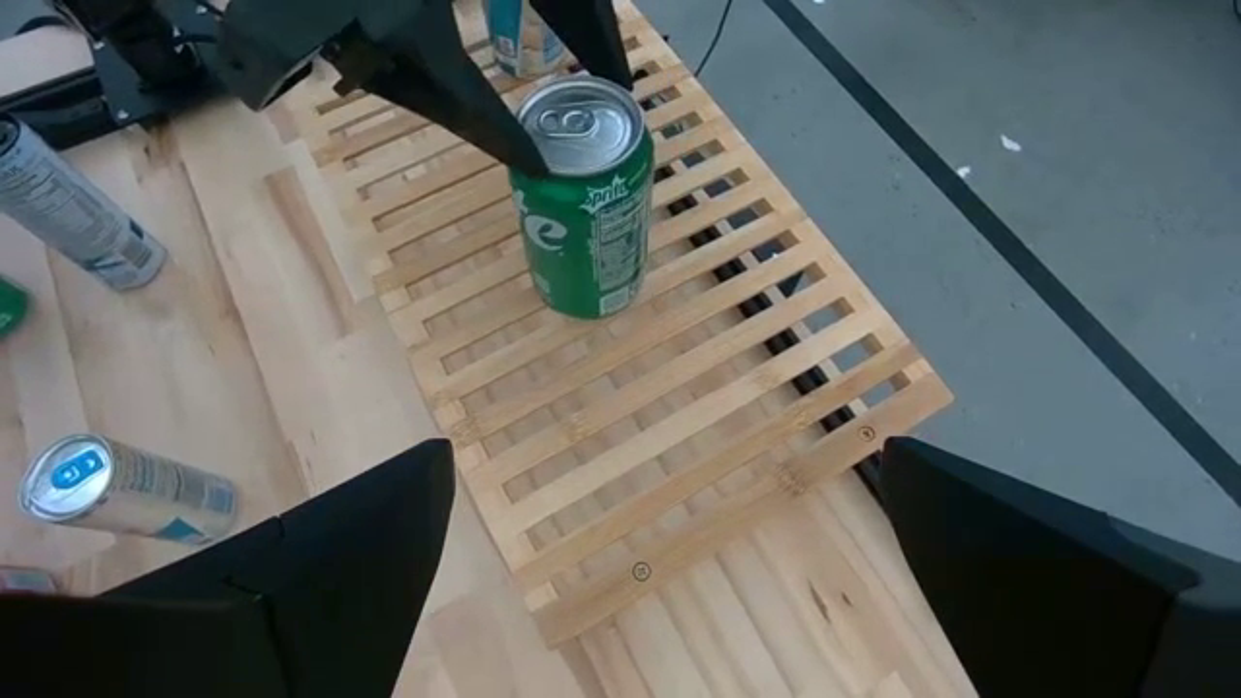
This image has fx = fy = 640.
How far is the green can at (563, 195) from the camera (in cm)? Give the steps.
Actual size: about 6.2 cm
Edge pixels: (513, 193), (653, 200)
Size in pixels = sqrt((653 - 513)^2 + (200 - 193)^2) = 140 px
Distance from the camera = focal length * actual size / size in pixels = 640 * 6.2 / 140 = 28.3 cm
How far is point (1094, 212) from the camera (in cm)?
158.2
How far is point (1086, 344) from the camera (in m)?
1.436
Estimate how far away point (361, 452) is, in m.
0.506
